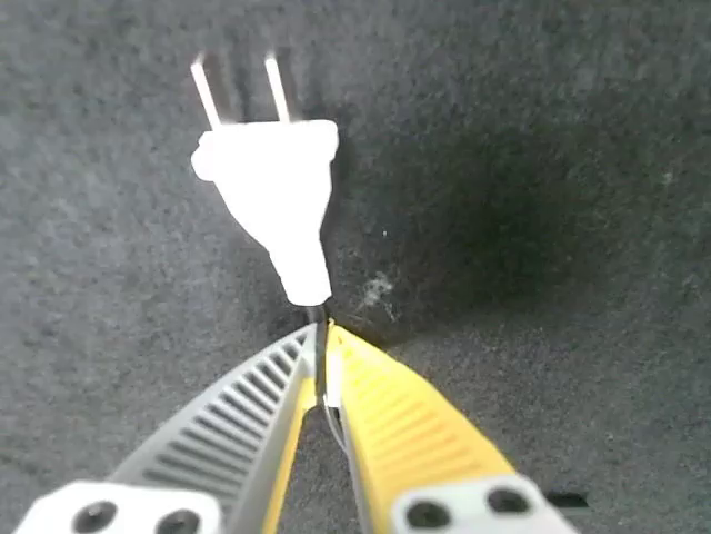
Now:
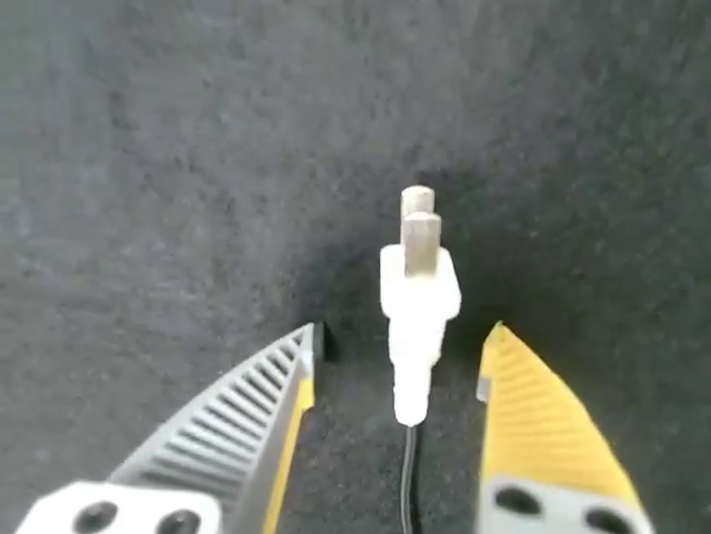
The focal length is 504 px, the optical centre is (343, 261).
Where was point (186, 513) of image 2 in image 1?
on the gripper
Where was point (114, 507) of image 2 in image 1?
on the gripper
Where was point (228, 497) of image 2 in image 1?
on the gripper
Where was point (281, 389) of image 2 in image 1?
on the gripper
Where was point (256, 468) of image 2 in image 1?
on the gripper
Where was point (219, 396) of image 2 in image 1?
on the gripper
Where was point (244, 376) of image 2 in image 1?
on the gripper
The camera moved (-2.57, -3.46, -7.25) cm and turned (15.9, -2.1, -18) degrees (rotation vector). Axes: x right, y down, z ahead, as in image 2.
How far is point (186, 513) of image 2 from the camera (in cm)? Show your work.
Same point in image 1: it moves with the camera, so can't triangulate
Depth: about 7.3 cm
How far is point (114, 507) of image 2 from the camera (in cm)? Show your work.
Same point in image 1: it moves with the camera, so can't triangulate
Depth: about 7.5 cm
